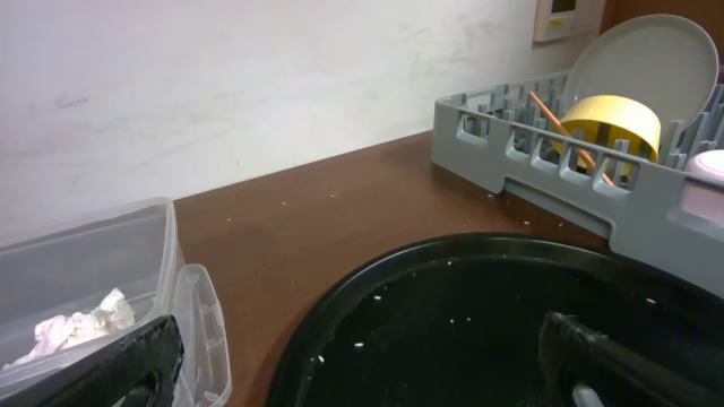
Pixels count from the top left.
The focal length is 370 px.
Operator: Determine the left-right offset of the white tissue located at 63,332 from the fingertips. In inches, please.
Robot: Left by 9.3 inches
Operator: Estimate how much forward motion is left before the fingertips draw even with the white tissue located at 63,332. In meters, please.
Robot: Around 0.142 meters
